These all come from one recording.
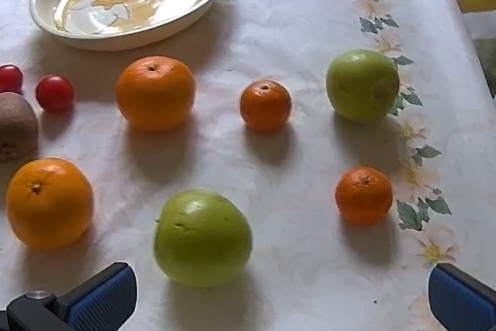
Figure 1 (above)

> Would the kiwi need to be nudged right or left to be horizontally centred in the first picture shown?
Right
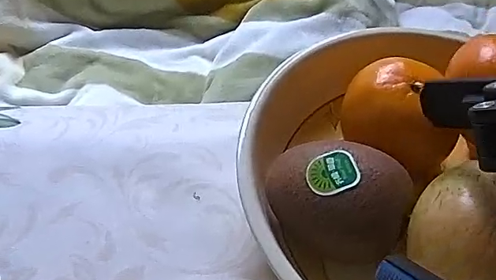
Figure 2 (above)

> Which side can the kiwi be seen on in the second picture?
Right
